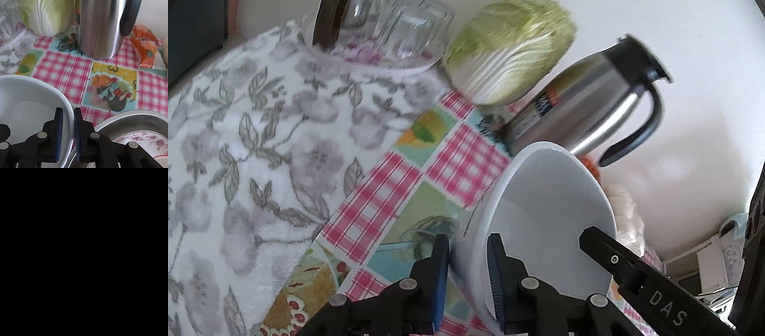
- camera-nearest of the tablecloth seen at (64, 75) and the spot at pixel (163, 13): The tablecloth seen at (64, 75)
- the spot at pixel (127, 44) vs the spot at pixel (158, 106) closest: The spot at pixel (158, 106)
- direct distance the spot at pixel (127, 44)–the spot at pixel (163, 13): 200 mm
